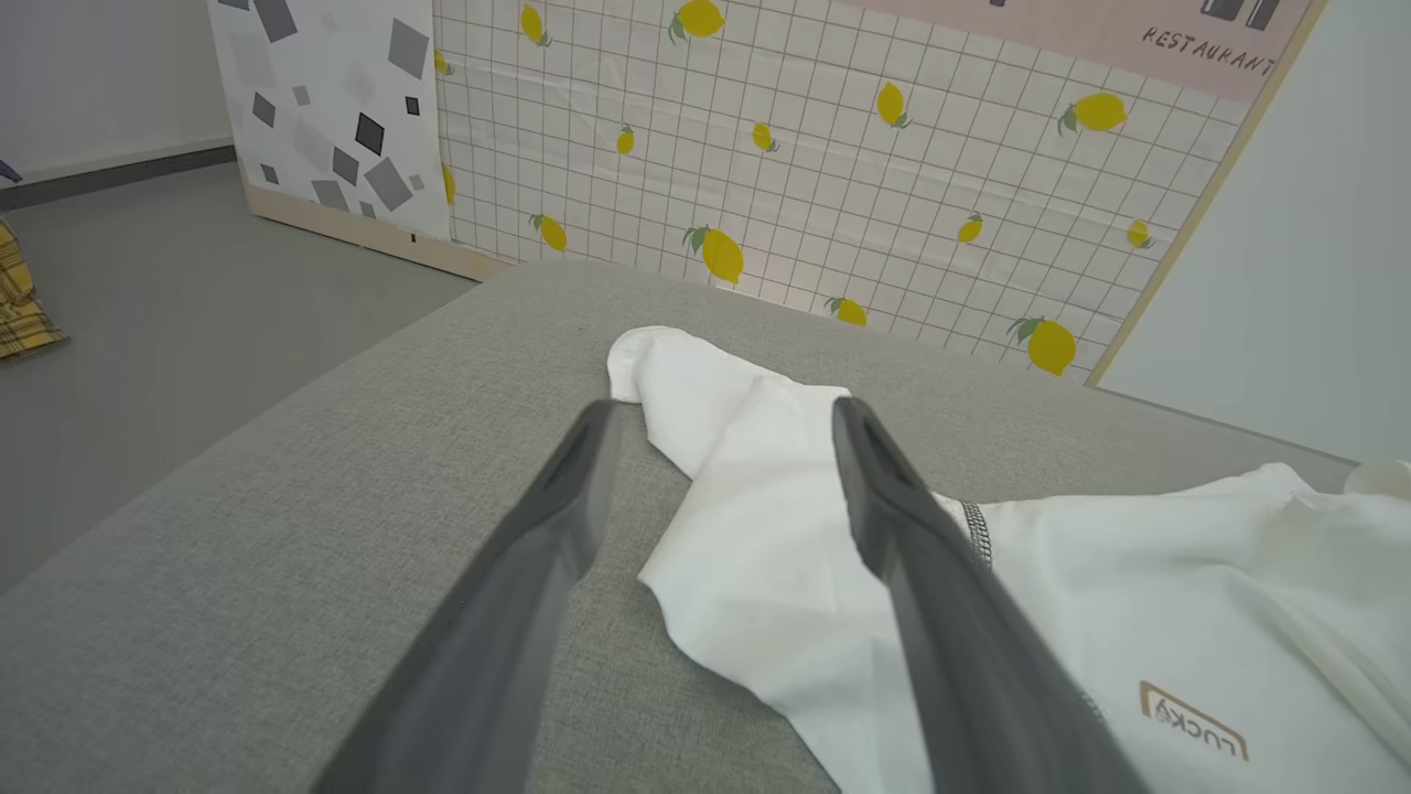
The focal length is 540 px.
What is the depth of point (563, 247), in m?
1.05
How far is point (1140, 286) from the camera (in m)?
0.83
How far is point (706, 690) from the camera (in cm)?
18.7
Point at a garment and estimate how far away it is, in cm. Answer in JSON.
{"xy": [1156, 572], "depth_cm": 24.6}
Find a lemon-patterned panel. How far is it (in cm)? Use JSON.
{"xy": [827, 142], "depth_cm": 84.7}
